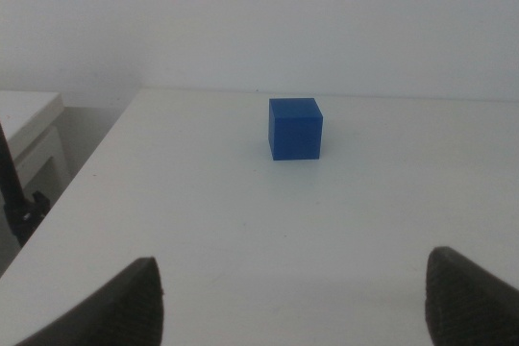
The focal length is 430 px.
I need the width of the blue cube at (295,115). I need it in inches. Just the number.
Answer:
2.1
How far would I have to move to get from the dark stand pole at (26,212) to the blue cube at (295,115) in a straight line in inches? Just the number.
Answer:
12.0
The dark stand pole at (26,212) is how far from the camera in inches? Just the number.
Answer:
18.4
